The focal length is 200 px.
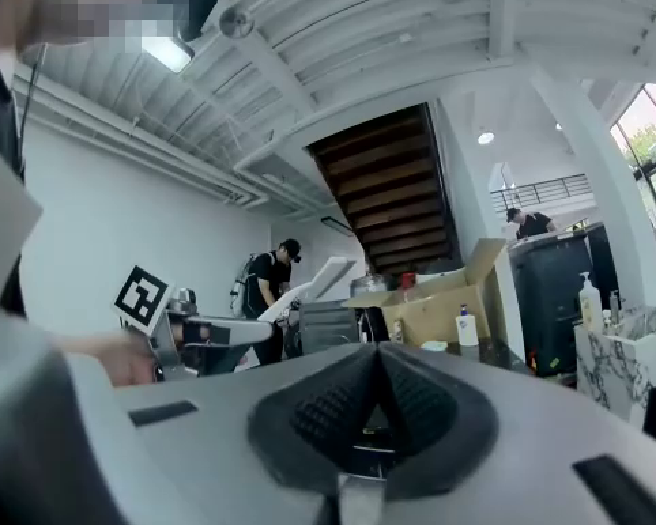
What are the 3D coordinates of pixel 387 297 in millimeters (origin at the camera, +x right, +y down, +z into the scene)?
(387, 237, 1322)

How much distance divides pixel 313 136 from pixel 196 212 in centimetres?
166.5

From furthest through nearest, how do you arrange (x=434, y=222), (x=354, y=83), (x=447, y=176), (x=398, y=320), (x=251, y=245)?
(x=251, y=245) → (x=434, y=222) → (x=447, y=176) → (x=354, y=83) → (x=398, y=320)

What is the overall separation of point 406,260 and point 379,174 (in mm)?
1472

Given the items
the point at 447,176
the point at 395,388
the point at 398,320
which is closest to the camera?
the point at 395,388

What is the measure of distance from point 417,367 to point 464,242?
247.2cm

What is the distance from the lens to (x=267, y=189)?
2.693 metres

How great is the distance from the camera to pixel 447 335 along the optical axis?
2.971 ft

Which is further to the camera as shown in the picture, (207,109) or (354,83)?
(207,109)

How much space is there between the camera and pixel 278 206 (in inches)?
131.95

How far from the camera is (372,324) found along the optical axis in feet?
4.660

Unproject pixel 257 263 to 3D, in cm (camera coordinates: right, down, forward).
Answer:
(-81.9, 1.5, 242.5)

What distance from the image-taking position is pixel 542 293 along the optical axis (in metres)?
0.852

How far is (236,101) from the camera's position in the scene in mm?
1545

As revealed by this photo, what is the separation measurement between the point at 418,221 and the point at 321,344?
6.481 feet

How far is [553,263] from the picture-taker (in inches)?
31.99

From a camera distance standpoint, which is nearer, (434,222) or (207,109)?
(207,109)

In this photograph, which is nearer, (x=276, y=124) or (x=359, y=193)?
(x=276, y=124)

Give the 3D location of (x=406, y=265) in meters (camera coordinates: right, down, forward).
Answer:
(1.224, 0.069, 3.073)

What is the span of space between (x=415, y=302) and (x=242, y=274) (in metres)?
2.150

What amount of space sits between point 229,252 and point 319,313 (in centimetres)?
167.7

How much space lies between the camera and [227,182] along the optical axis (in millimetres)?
2305

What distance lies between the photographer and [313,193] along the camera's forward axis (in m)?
3.075
